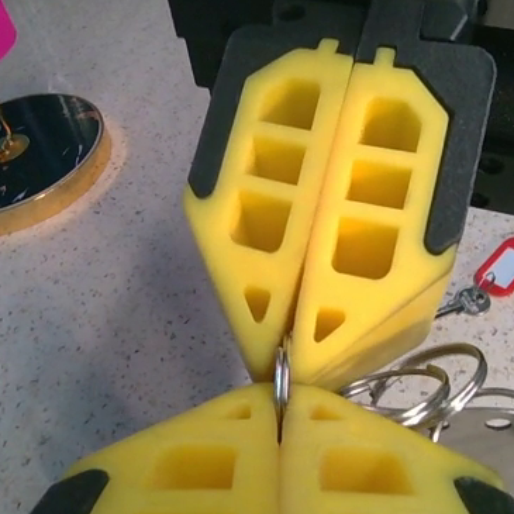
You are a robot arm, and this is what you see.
Q1. Which way do you shift the gripper sideways to narrow the gap between it and the red tag at x=506, y=269?
Options: left | right
A1. right

Q2. Does a 80 mm forward stroke of the gripper carry the fingertips past the red tag at x=506, y=269?
Options: Yes | No
A2. No

